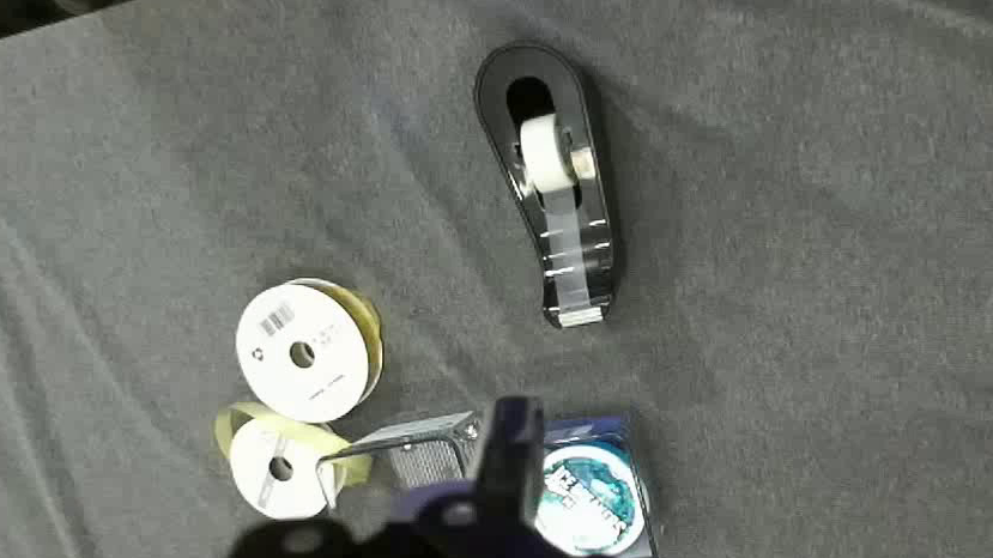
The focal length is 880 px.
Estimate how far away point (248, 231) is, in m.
0.61
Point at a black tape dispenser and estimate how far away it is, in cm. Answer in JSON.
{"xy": [559, 192], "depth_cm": 51.3}
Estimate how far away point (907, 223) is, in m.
0.52
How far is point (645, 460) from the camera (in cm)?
59.2
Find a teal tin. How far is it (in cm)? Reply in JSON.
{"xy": [591, 503], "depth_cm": 55.5}
